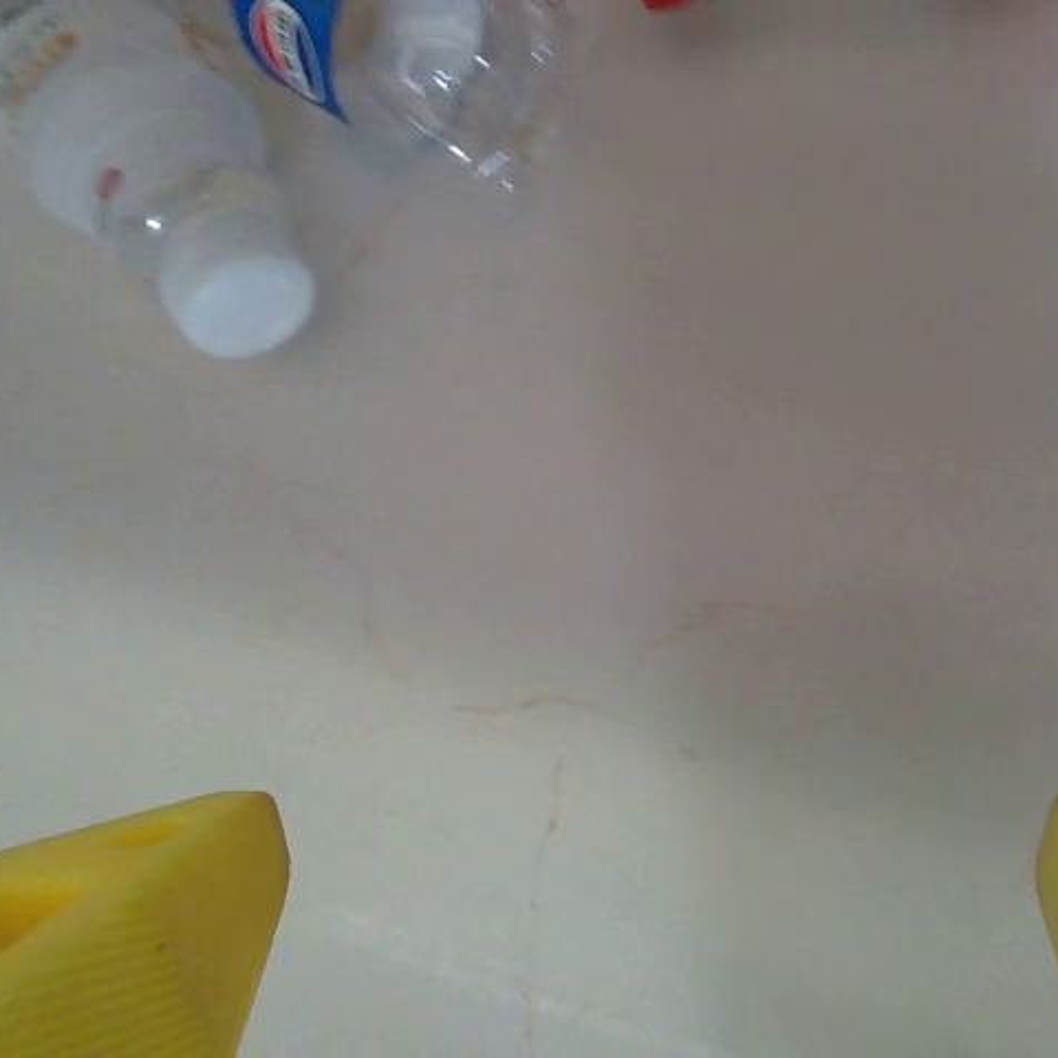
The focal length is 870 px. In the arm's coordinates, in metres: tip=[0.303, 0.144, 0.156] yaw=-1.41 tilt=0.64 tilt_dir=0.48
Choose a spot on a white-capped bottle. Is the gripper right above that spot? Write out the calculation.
White-capped bottle: pixel (142, 148)
Where the gripper would land: (781, 725)
Gap right in the picture ≈ -0.165 m
Gap up in the picture ≈ 0.155 m
Picture right, in the arm's axes = (cos(yaw), sin(yaw)) = (cos(-1.41), sin(-1.41)) = (0.160, -0.987)
Picture up, in the arm's axes = (-sin(yaw), cos(yaw)) = (0.987, 0.160)
Move = gap right × picture right + gap up × picture up = -0.165 × (0.160, -0.987) + 0.155 × (0.987, 0.160) = (0.127, 0.188) m
Goal = tip + move = (0.303, 0.144) + (0.127, 0.188) = (0.430, 0.332) m
Length of the move = √(0.127² + 0.188²) = 0.227 m
Lined up (within 0.02 m)? 0.227 ≥ 0.02, so no
